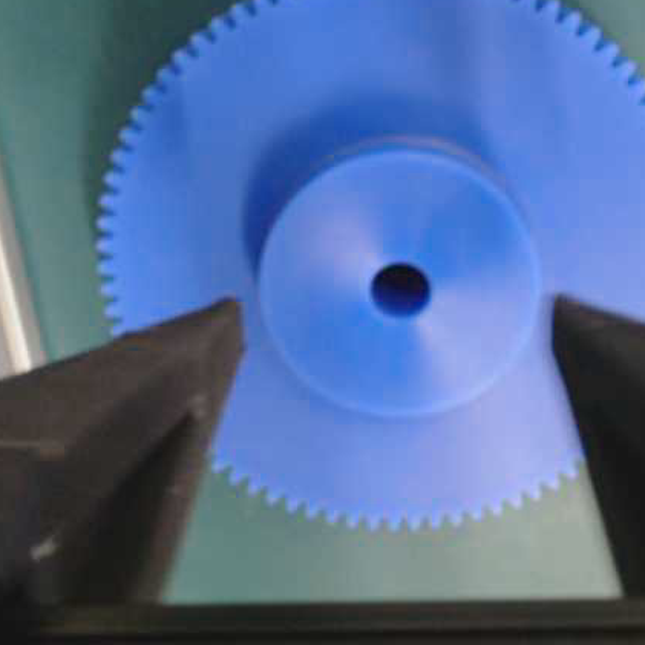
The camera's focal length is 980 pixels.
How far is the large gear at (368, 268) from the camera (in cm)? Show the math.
Real size: about 12.6 cm
Endpoints: (219, 467), (566, 7)
Size in pixels = sqrt((566 - 219)^2 + (467 - 7)^2) = 576 px
Distance from the camera = focal length * real size / size in pixels = 980 * 12.6 / 576 = 21.4 cm
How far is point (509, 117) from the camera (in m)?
0.197
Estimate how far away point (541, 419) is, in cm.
21.8
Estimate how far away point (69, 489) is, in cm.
10.6
